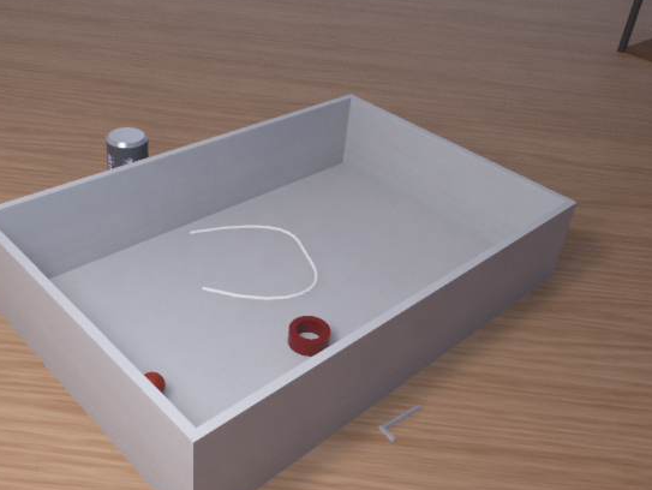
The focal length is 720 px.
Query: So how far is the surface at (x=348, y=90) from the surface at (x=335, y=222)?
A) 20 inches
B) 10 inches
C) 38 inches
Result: A) 20 inches
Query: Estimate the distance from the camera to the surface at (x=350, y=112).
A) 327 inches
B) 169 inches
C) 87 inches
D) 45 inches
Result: D) 45 inches
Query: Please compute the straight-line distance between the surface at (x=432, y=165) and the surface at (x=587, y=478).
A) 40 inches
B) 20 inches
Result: B) 20 inches
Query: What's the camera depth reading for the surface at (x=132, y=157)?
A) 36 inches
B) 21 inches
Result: A) 36 inches
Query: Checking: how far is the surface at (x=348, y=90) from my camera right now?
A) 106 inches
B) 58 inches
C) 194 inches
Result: B) 58 inches
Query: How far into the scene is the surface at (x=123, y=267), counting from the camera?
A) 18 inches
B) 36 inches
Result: B) 36 inches
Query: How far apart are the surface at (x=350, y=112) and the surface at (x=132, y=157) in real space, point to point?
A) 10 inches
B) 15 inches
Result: B) 15 inches
